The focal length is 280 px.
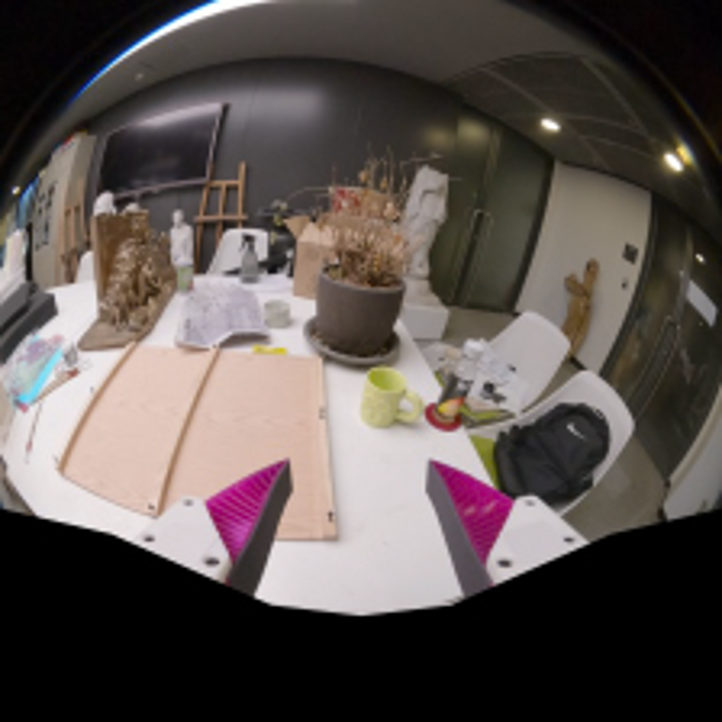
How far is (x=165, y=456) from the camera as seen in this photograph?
1.198 ft

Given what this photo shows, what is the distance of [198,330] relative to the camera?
714 millimetres

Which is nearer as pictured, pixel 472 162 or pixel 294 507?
pixel 294 507

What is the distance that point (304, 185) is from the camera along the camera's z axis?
7.222 ft

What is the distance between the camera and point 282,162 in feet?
6.604

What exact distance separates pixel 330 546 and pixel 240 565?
1.096 ft

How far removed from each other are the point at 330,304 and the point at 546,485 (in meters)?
0.835

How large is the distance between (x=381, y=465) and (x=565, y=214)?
4042mm

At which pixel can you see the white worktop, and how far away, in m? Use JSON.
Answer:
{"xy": [362, 485], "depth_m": 0.435}

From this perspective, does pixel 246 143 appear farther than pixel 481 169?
No

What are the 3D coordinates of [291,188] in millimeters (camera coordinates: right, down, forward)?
(-655, -1573, 2189)

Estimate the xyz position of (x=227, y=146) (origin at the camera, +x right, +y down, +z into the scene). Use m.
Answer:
(-1.232, -1.934, 1.749)

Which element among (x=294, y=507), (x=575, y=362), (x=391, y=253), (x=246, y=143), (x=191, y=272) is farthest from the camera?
(x=575, y=362)

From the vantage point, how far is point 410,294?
8.029 feet

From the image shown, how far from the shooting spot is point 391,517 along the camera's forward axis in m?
0.391

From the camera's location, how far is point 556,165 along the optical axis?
2.471 m

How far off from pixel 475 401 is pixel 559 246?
128.25 inches

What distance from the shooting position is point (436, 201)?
80.75 inches
